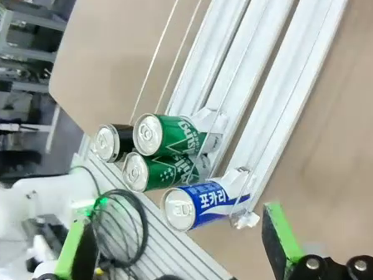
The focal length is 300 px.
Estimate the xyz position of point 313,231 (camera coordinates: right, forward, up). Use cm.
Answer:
(17.1, 37.1, -12.5)

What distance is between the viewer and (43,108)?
2843 mm

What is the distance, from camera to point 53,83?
83.9 cm

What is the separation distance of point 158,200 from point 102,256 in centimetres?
42.1

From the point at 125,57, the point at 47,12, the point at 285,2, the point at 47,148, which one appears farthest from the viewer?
the point at 47,148

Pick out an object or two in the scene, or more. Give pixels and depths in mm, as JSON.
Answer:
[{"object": "rack", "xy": [266, 55], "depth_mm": 409}]

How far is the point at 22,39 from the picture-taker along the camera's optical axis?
2432mm

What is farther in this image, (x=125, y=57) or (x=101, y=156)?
(x=125, y=57)

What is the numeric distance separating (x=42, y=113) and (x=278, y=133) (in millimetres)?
2950

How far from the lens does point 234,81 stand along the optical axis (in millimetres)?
443

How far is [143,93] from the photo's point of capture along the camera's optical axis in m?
0.580

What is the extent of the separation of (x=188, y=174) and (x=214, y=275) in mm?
347

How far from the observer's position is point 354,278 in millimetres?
83

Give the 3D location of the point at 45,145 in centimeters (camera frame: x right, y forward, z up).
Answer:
(-140.5, 277.6, -6.1)

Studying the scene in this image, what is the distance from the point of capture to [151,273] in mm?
777

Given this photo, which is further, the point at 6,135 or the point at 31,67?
the point at 6,135

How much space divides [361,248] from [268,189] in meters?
0.157

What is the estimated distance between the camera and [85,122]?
2.337 feet
